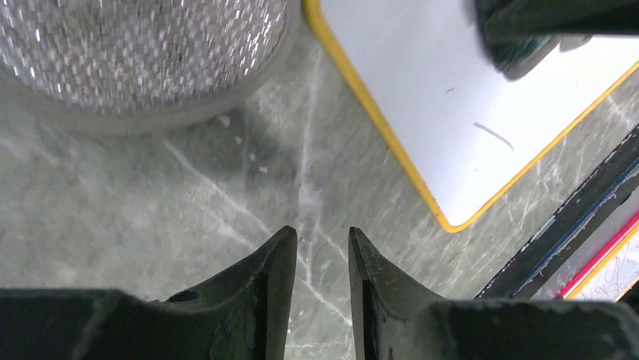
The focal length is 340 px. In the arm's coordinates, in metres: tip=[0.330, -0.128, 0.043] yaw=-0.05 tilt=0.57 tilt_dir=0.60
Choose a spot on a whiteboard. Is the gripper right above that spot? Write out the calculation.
Whiteboard: pixel (469, 124)
Going straight down, the gripper lands at: (292, 194)
Offset right in the picture ≈ 0.116 m
Offset up in the picture ≈ 0.019 m
Picture right, in the arm's axes = (cos(yaw), sin(yaw)) = (cos(-0.05), sin(-0.05)) = (0.999, -0.050)
Picture up, in the arm's axes = (-sin(yaw), cos(yaw)) = (0.050, 0.999)
Move = offset right × picture right + offset up × picture up = 0.116 × (0.999, -0.050) + 0.019 × (0.050, 0.999) = (0.117, 0.013) m
Goal = tip + move = (0.330, -0.128) + (0.117, 0.013) = (0.447, -0.115) m
Distance to move = √(0.117² + 0.013²) = 0.118 m
Lined up (within 0.02 m)? 0.118 ≥ 0.02, so no
